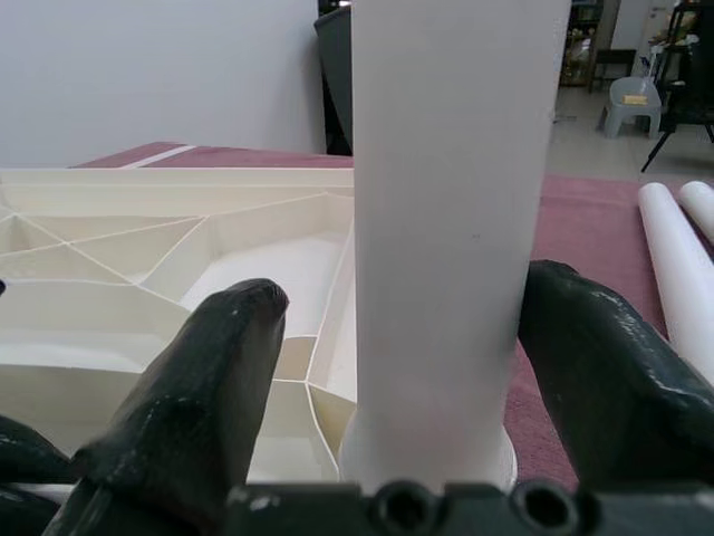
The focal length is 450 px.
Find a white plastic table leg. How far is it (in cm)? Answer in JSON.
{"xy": [454, 86], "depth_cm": 7.5}
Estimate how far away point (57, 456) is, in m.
0.122
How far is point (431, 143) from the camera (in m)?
0.077
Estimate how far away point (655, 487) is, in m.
0.053
